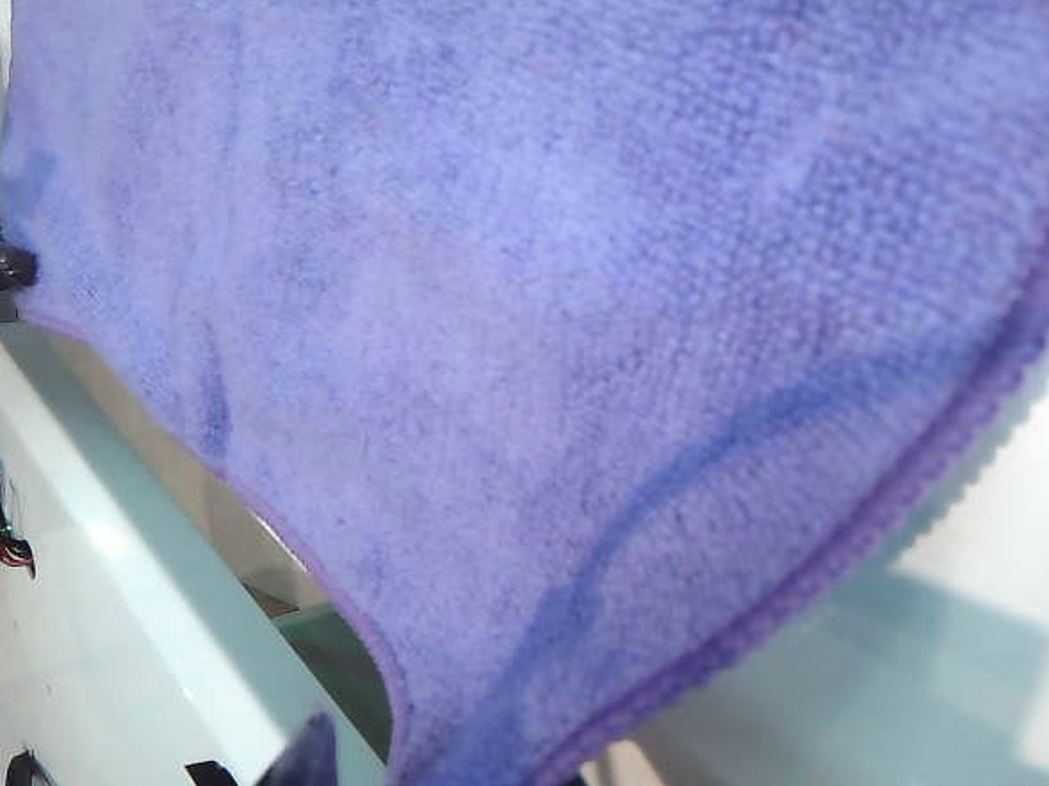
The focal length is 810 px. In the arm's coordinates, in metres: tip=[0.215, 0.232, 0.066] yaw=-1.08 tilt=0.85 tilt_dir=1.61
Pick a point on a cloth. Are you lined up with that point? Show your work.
Cloth: pixel (519, 316)
Spot straight below the gripper: (586, 638)
Offset right in the image: about -0.016 m
Offset up in the image: about 0.044 m
Image right, in the arm's axes = (cos(yaw), sin(yaw)) = (cos(-1.08), sin(-1.08)) = (0.471, -0.882)
Image up, in the arm's axes = (-sin(yaw), cos(yaw)) = (0.882, 0.471)
Move = offset right * image right + offset up * image up = -0.016 * (0.471, -0.882) + 0.044 * (0.882, 0.471) = (0.031, 0.035) m
Target = tip + move = (0.215, 0.232) + (0.031, 0.035) = (0.246, 0.267) m
Distance to move = sqrt(0.031^2 + 0.035^2) = 0.047 m
Lined up (within 0.02 m)? 0.047 >= 0.02, so no
